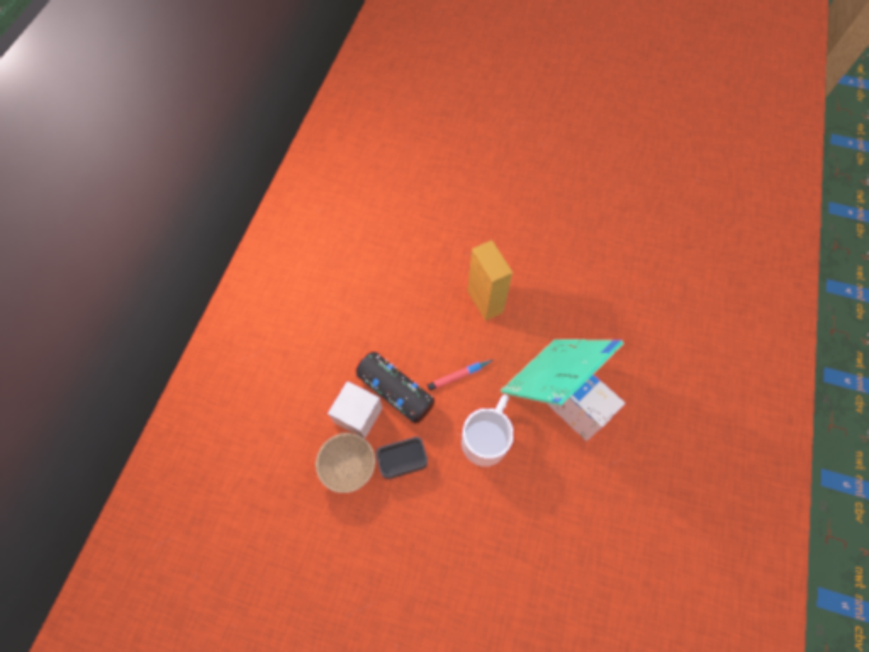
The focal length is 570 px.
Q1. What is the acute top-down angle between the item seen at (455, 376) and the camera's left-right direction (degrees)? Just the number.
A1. 24

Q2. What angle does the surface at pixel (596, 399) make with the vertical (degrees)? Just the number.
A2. 90

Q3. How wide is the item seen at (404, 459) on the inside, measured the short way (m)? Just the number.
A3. 0.041

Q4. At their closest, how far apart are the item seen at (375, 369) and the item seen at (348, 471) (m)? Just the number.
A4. 0.070

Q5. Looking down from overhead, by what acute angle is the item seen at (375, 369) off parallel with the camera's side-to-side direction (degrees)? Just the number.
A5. 40

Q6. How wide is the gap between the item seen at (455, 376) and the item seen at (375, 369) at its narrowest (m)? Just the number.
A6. 0.014

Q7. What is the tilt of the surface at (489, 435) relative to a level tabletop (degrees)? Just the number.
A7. 1

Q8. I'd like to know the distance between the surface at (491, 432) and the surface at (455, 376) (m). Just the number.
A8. 0.109

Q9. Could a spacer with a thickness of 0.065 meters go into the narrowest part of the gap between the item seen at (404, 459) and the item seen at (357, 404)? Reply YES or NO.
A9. NO.

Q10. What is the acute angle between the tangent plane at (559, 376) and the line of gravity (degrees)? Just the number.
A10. 30

